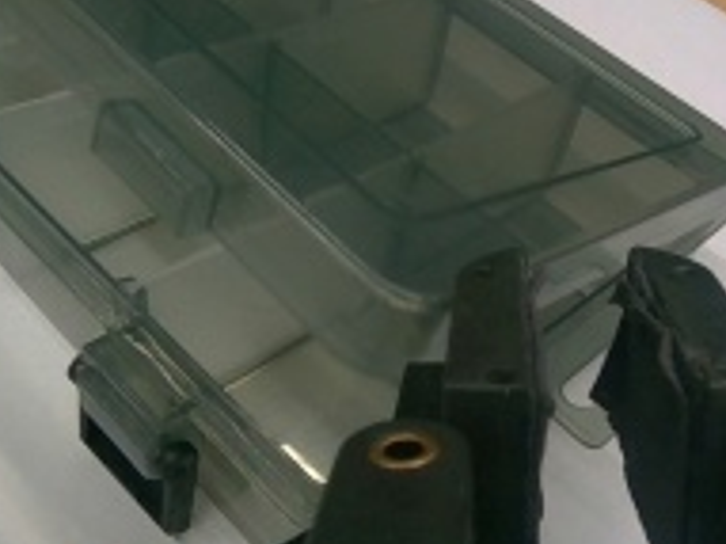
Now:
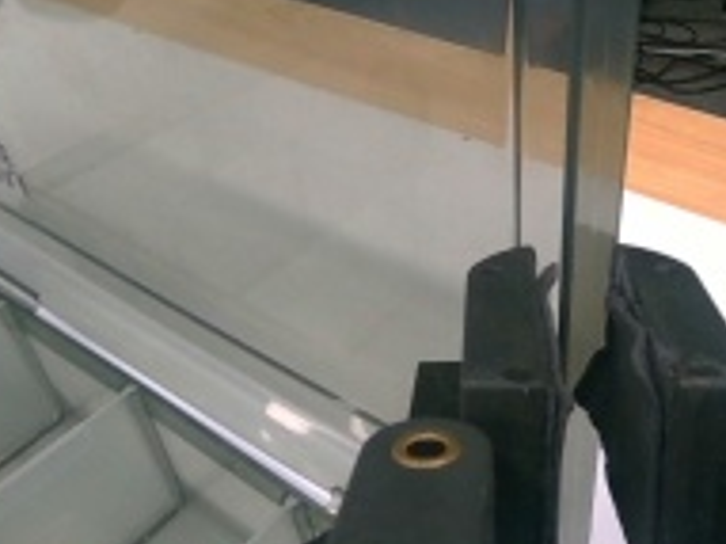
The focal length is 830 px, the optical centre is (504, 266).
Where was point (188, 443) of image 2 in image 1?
[476, 48]
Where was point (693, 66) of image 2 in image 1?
hidden
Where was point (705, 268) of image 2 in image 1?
out of view
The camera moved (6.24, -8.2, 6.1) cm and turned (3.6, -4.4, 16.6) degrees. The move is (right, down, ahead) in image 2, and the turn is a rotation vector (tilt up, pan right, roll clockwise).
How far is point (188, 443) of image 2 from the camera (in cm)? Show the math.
Match in image 1: (476, 48)
Lens distortion: small
Without the rotation = (476, 48) rotated by (-3.6, 4.4, -16.6) degrees = (486, 110)
Shift in y = 110 - 443 = -333 px
Pixels from centre = 110 - 266 = -156 px
Depth = (focal length * move down - pixels from centre * move ahead) / shift = (830 * (-8.2) - (-156) * 6.1) / (-333) = (-6806 - (-951.6)) / (-333) = -5854.4 / (-333) = 17.6 cm
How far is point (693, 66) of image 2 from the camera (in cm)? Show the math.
Match in image 1: hidden, so can't triangulate
Depth by eye ≈ 178.3 cm
